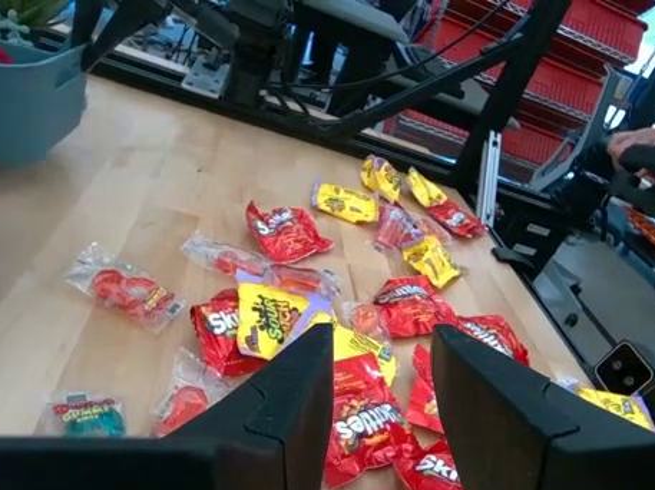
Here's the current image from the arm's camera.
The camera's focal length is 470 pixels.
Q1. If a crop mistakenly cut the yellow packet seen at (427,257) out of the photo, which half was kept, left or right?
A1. left

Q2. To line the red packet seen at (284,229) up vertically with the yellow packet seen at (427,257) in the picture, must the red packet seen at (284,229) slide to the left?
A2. no

